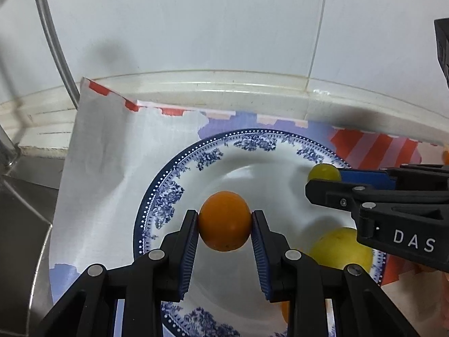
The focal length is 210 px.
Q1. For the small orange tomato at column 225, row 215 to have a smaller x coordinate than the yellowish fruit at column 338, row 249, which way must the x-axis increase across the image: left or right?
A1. Right

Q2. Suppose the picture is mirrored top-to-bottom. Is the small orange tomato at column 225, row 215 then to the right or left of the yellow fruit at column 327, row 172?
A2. Left

